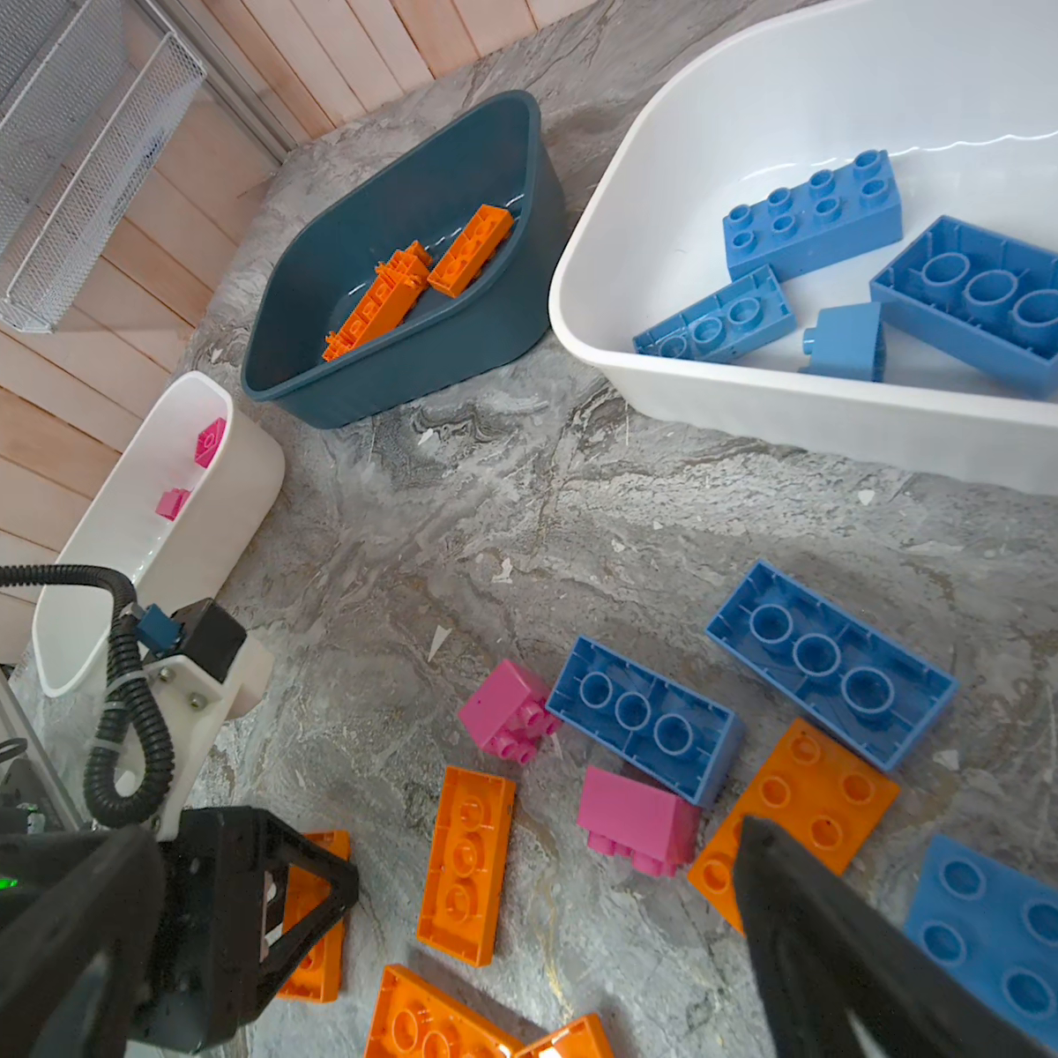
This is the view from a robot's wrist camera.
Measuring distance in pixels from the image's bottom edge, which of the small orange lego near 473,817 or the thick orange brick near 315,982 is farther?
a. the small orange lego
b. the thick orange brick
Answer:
a.
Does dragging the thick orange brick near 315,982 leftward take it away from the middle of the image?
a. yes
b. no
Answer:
a.
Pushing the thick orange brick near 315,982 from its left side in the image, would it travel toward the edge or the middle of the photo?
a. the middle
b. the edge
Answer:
a.
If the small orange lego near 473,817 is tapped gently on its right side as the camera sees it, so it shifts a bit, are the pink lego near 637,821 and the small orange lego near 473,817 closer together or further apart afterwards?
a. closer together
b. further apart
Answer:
b.
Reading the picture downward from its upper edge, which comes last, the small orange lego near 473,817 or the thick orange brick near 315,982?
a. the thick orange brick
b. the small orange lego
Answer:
a.
